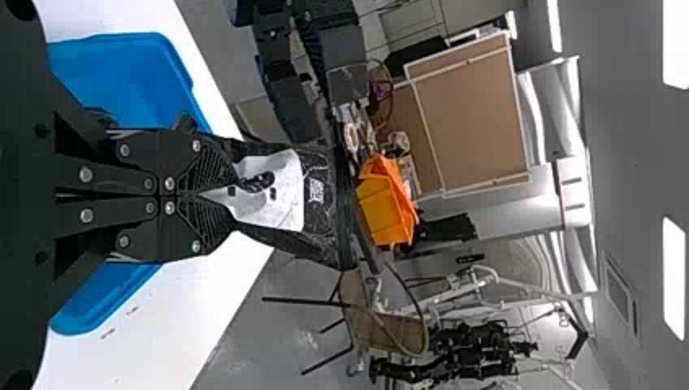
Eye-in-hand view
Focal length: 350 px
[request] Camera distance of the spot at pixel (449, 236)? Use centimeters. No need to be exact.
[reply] 502
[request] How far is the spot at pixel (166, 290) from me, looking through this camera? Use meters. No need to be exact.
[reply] 0.48
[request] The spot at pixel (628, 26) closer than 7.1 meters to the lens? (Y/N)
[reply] Y.
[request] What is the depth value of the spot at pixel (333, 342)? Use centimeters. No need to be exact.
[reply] 256
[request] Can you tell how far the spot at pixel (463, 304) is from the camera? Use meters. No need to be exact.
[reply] 4.20
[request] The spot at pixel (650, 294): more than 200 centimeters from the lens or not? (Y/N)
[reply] Y.
